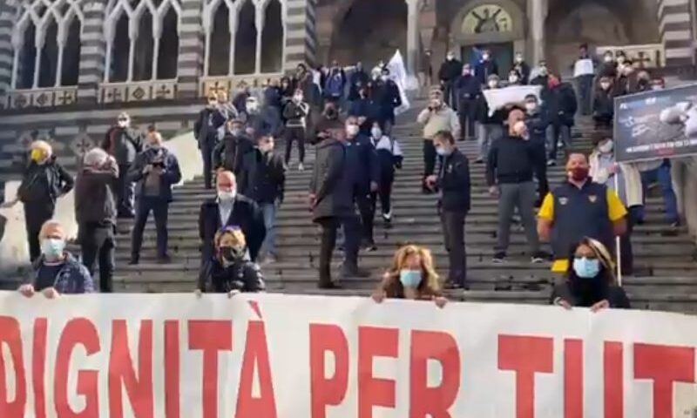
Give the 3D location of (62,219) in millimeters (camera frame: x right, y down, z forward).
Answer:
(-3853, 147, 13359)

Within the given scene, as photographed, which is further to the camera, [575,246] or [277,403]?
[575,246]

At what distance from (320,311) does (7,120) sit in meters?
23.3

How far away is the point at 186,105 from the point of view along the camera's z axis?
2534cm

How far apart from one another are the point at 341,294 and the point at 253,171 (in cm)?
228

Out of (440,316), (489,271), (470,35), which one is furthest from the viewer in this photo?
(470,35)

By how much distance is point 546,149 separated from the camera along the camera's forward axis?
1434cm

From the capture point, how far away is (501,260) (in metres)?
10.3

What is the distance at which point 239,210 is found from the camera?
27.8ft

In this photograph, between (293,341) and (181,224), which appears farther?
(181,224)

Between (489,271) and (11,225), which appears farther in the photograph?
(11,225)

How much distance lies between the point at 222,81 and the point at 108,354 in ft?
66.3

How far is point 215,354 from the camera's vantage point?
5.39 meters

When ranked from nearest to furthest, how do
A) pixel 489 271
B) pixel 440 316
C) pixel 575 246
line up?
pixel 440 316
pixel 575 246
pixel 489 271

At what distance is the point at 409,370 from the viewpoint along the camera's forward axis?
16.8 feet

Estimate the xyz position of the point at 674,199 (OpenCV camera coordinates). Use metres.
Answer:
(3.77, -0.11, 11.48)

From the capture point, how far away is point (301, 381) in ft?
17.1

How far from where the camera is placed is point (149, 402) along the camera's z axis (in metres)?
5.38

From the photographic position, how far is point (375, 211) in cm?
1209

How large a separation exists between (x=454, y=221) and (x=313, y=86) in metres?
9.86

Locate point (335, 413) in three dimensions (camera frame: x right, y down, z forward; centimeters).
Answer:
(-7, 105, 512)

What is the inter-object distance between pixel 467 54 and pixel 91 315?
2150 cm

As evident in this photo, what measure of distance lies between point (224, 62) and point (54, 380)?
73.3 feet
